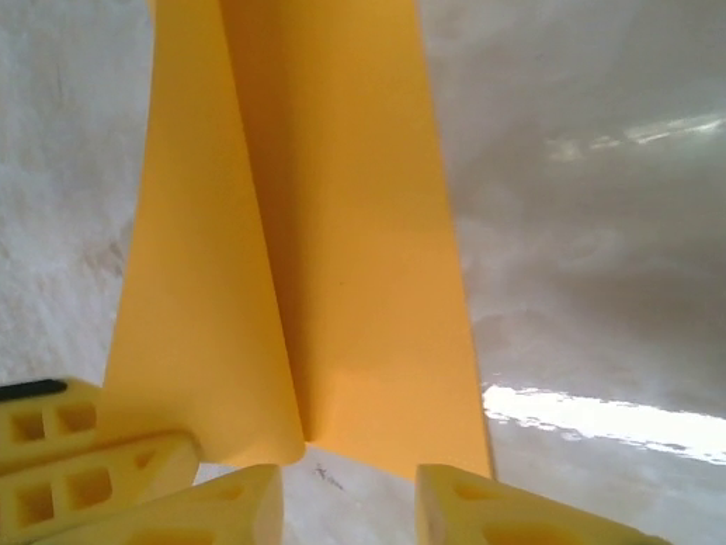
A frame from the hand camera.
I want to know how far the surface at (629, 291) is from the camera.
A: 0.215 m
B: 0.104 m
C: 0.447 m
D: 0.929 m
B
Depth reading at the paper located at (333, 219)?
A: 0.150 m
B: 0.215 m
A
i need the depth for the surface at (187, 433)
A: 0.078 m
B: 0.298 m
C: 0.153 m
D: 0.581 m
C
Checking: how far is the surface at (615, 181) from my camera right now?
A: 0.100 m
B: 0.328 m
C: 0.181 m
A
